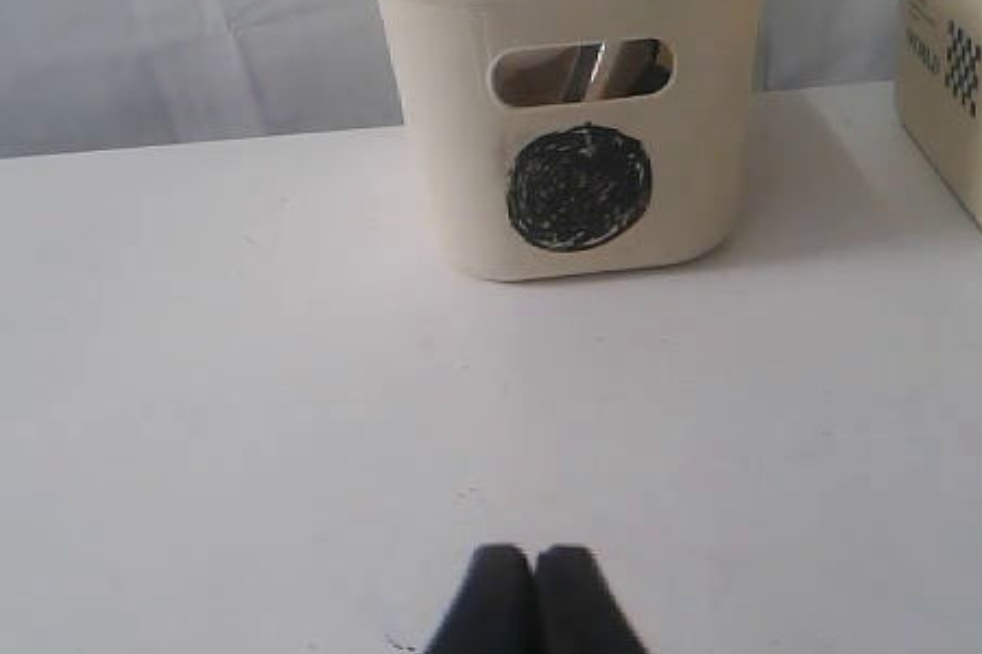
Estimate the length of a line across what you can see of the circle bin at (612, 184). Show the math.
True span ≈ 15.7 cm
Opposite edges: (401, 90), (754, 52)
Span in pixels = √((754 − 401)² + (90 − 52)²) = 355 px
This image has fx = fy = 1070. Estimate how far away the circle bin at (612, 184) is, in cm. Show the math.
Depth = focal length × true span ÷ span in pixels = 1070 × 15.7 ÷ 355 = 47.3 cm
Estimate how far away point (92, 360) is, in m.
0.502
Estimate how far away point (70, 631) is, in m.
0.358
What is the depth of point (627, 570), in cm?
35.9
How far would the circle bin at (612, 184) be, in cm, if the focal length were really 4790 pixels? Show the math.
Depth = focal length × true span ÷ span in pixels = 4790 × 15.7 ÷ 355 = 211.8 cm
